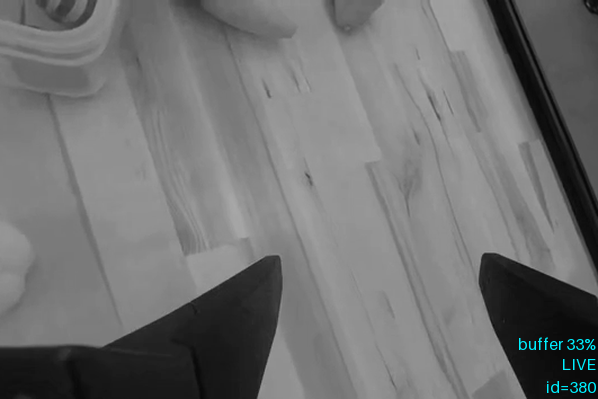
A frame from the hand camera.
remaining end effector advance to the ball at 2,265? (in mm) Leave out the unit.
54
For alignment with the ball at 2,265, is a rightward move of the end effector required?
no
